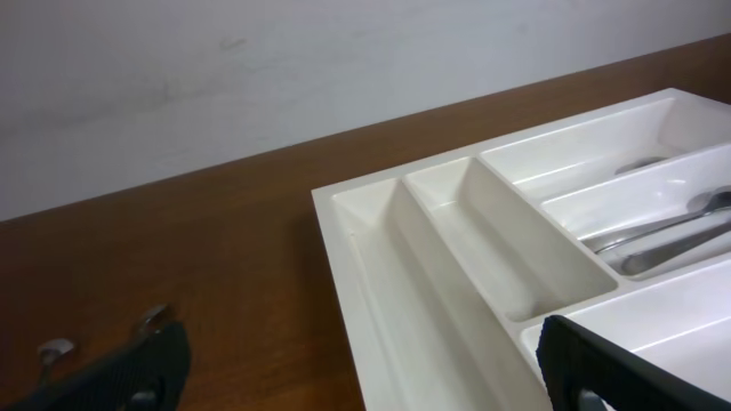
pixel (468, 78) observed depth - 62.2 cm
measured depth of pixel (267, 226) - 42.9 cm
distance between pixel (498, 251) and pixel (169, 250) - 35.8 cm
camera depth of pixel (169, 250) - 42.5 cm
camera depth of pixel (516, 42) - 61.1 cm
estimated depth of pixel (498, 251) - 33.4 cm
